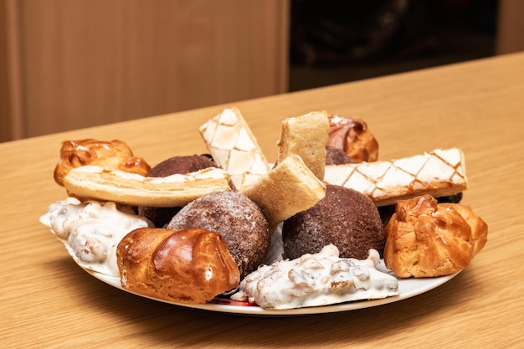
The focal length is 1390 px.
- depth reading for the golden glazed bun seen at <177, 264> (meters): 0.87
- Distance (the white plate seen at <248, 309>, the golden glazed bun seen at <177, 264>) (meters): 0.05
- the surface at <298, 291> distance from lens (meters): 0.87
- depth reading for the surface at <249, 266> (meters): 0.91
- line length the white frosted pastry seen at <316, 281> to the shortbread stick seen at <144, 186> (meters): 0.16
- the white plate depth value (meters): 0.88
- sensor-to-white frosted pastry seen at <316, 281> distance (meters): 0.88
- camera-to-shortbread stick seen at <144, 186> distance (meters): 0.97
